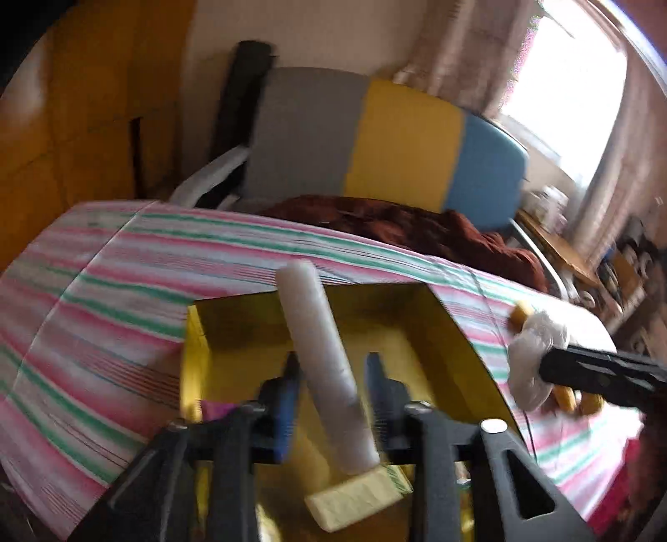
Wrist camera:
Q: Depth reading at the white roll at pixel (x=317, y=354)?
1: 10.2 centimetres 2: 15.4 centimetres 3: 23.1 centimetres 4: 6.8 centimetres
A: 1
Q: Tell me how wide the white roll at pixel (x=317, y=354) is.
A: 2.0 centimetres
